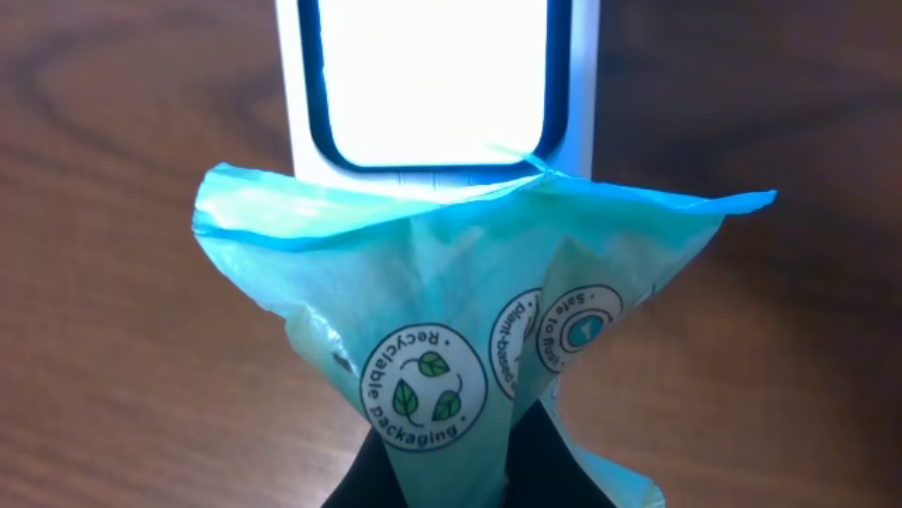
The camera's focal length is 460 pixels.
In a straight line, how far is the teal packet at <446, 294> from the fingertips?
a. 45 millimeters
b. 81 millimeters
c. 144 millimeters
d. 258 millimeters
a. 45 millimeters
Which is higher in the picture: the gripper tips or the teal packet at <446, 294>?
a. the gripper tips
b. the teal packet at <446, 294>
b. the teal packet at <446, 294>
